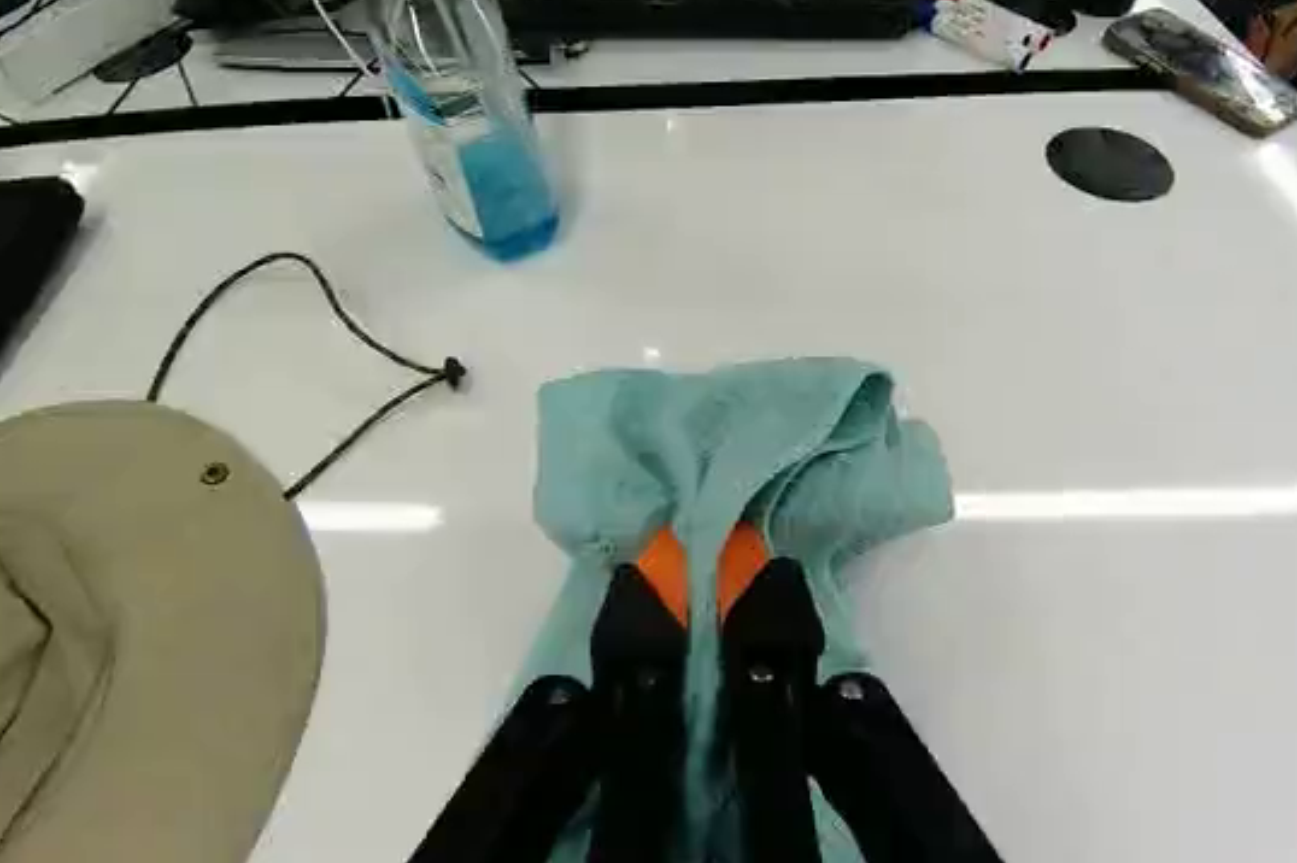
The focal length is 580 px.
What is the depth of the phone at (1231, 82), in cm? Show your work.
Physical size ≈ 17.1 cm
Opposite edges: (1123, 14), (1295, 122)
Size in pixels = √((1295 - 1123)² + (122 - 14)²) = 203 px
Depth = focal length × physical size / size in pixels = 580 × 17.1 / 203 = 48.9 cm
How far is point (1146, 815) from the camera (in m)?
0.221
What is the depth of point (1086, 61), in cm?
49.4
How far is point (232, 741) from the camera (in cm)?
22.5
